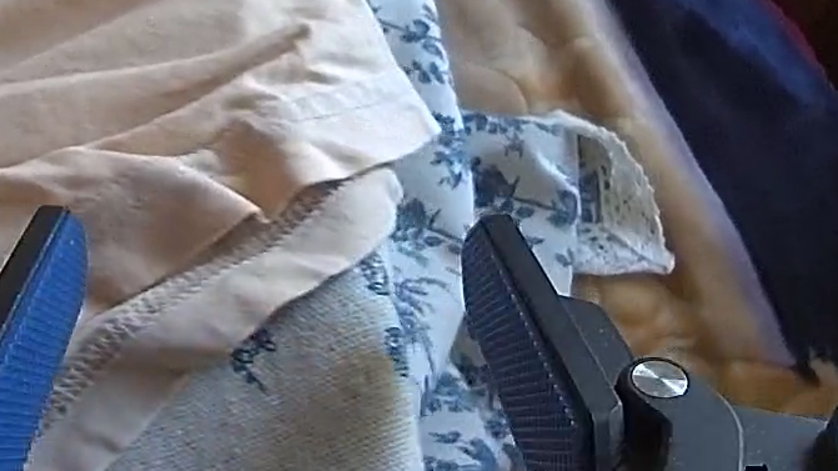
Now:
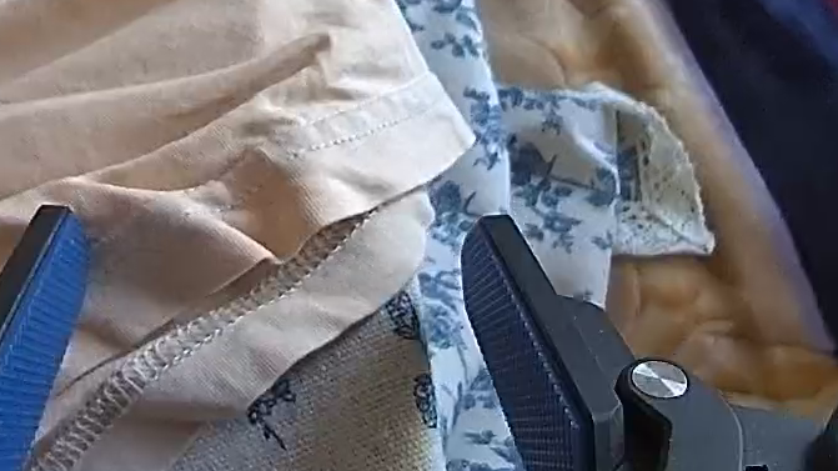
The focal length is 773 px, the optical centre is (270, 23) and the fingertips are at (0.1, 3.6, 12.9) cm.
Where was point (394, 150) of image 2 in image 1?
[367, 128]
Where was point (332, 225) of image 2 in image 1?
[311, 188]
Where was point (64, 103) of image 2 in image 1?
[63, 82]
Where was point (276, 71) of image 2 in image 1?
[260, 55]
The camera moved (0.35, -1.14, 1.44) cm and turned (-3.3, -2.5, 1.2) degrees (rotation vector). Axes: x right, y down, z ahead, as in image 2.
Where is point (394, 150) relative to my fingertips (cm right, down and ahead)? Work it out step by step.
In image 1: (367, 128)
Lens distortion: small
Corrected for the turn = (367, 128) rotated by (3.3, 2.5, -1.2) degrees = (402, 81)
Shift in y = 81 - 150 = -69 px
Pixels from centre = 81 - 23 = 58 px
Depth = (focal length * move down - pixels from centre * move ahead) / shift = (773 * (-1.14) - 58 * 1.44) / (-69) = (-881.22 - 83.52) / (-69) = -964.74 / (-69) = 14.0 cm
Right of the camera = (x - centre x) * depth / focal length = (394 - 270) * 14.0 / 773 = 2.2 cm
Down from the camera = (y - centre y) * depth / focal length = (150 - 23) * 14.0 / 773 = 2.3 cm
Offset = (right, down, depth) - fingertips = (2.2, 2.3, 14.0) - (0.1, 3.6, 12.9) = (2.1, -1.3, 1.1) cm
Between the fingers? maybe
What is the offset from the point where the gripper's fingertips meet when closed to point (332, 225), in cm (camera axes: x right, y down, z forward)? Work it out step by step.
In image 1: (311, 188)
Lens distortion: small
Corrected for the turn = (311, 188) rotated by (3.3, 2.5, -1.2) degrees = (347, 141)
Shift in y = 141 - 225 = -84 px
Pixels from centre = 141 - 23 = 118 px
Depth = (focal length * move down - pixels from centre * move ahead) / shift = (773 * (-1.14) - 118 * 1.44) / (-84) = (-881.22 - 169.92) / (-84) = -1051.14 / (-84) = 12.5 cm
Right of the camera = (x - centre x) * depth / focal length = (332 - 270) * 12.5 / 773 = 1.0 cm
Down from the camera = (y - centre y) * depth / focal length = (225 - 23) * 12.5 / 773 = 3.3 cm
Offset = (right, down, depth) - fingertips = (1.0, 3.3, 12.5) - (0.1, 3.6, 12.9) = (0.9, -0.3, -0.4) cm
Between the fingers? yes
